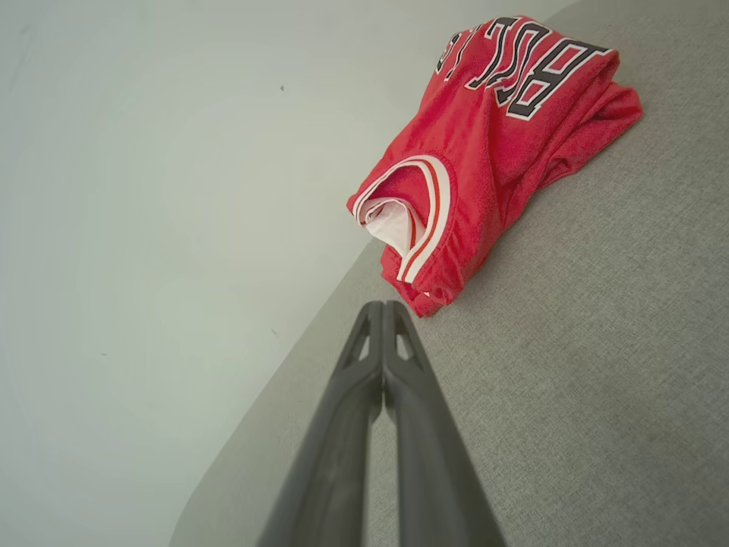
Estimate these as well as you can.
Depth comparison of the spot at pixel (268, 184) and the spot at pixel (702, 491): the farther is the spot at pixel (268, 184).
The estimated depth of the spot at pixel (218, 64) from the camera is 55 cm.
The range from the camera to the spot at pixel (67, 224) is 60 cm.
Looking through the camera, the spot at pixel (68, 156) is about 57 cm away.
